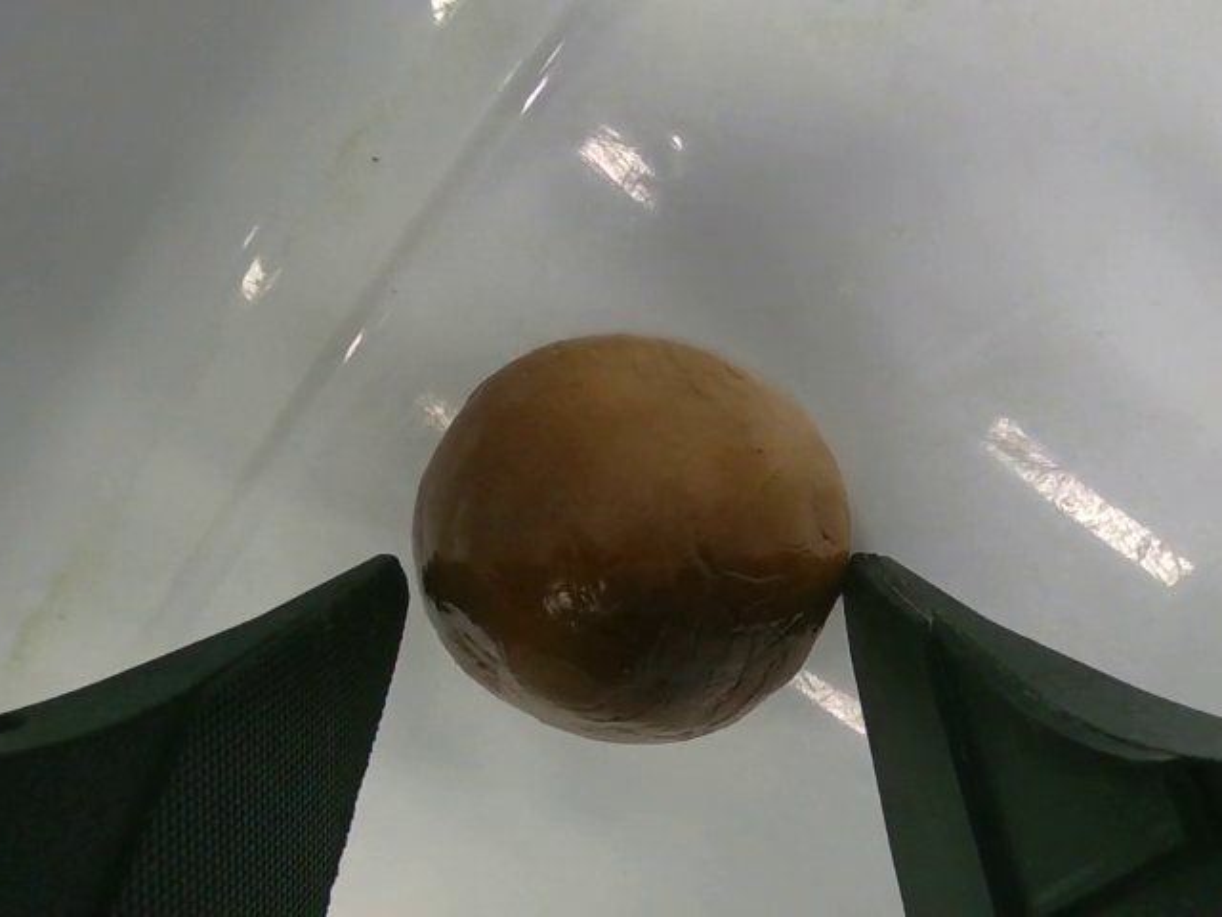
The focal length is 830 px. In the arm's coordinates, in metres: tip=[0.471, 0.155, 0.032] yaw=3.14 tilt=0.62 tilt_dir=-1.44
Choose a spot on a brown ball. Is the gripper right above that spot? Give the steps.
Brown ball: at (631, 501)
Where the gripper would land: (623, 571)
Error right in the picture: about 0.005 m
Error up in the picture: about 0.021 m
Picture right, in the arm's axes = (cos(yaw), sin(yaw)) = (cos(3.14), sin(3.14)) = (-1.000, 0.002)
Picture up, in the arm's axes = (-sin(yaw), cos(yaw)) = (-0.002, -1.000)
Move = error right * picture right + error up * picture up = 0.005 * (-1.000, 0.002) + 0.021 * (-0.002, -1.000) = (-0.005, -0.021) m
Goal = tip + move = (0.471, 0.155) + (-0.005, -0.021) = (0.466, 0.134) m
Length of the move = sqrt((-0.005)^2 + (-0.021)^2) = 0.022 m
Lined up (within 0.02 m)? 0.022 >= 0.02, so no
